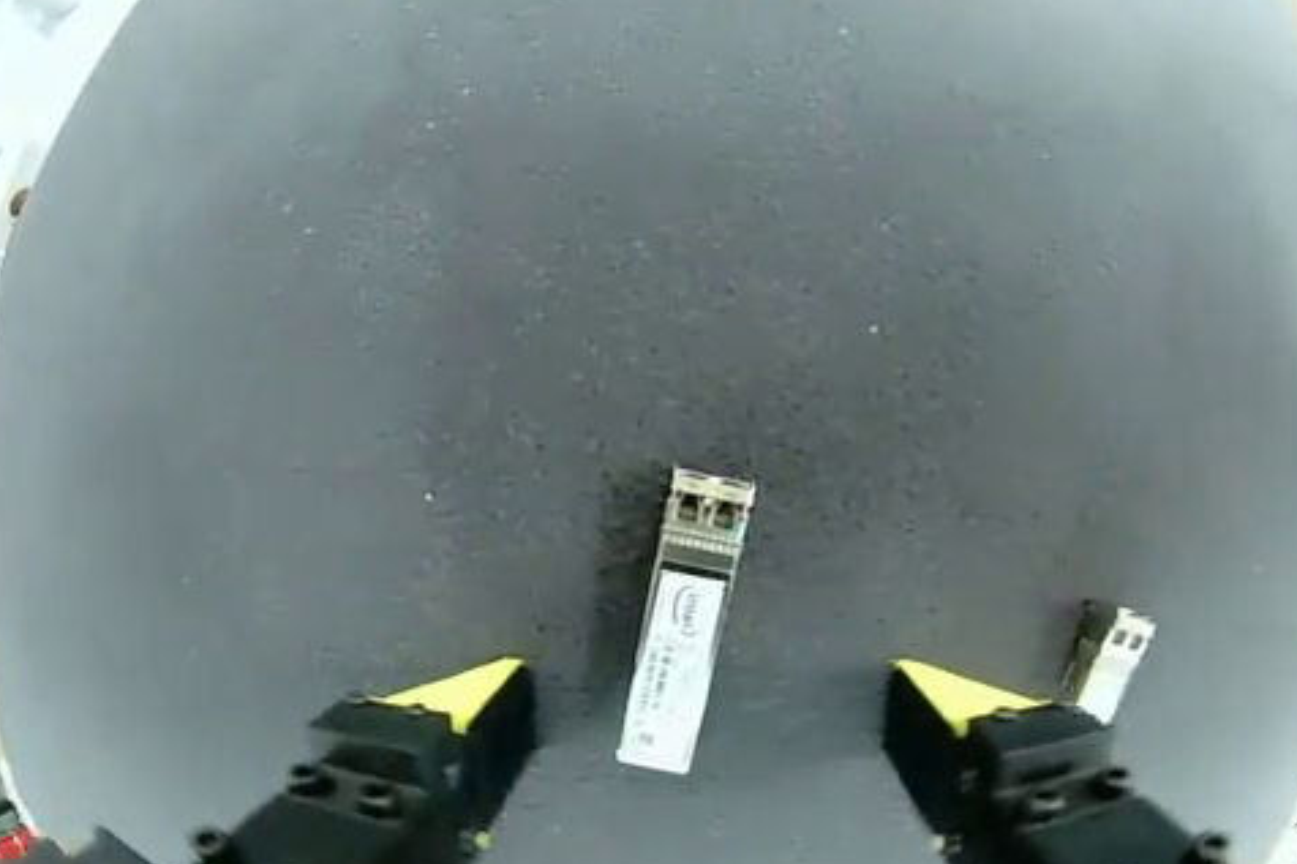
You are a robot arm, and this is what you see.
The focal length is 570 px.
* **the labelled silver module at pixel (701, 532) grasp width:** 0.5 inches
* **the labelled silver module at pixel (701, 532) z distance from camera:** 3.7 inches
